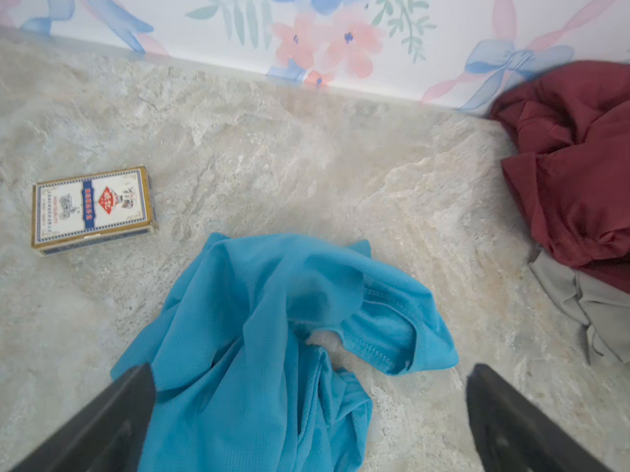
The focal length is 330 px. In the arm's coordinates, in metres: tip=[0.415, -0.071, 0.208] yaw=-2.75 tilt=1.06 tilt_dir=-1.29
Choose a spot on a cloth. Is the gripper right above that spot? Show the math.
Cloth: at (256, 411)
Spot straight below the gripper: (268, 405)
Offset right in the picture ≈ -0.006 m
Offset up in the picture ≈ -0.003 m
Picture right, in the arm's axes = (cos(yaw), sin(yaw)) = (cos(-2.75), sin(-2.75)) = (-0.924, -0.382)
Picture up, in the arm's axes = (-sin(yaw), cos(yaw)) = (0.382, -0.924)
Move = offset right × picture right + offset up × picture up = -0.006 × (-0.924, -0.382) + (-0.003) × (0.382, -0.924) = (0.004, 0.005) m
Goal = tip + move = (0.415, -0.071) + (0.004, 0.005) = (0.419, -0.066) m
Length of the move = √(0.004² + 0.005²) = 0.006 m
Lined up (within 0.02 m)? 0.006 < 0.02, so yes
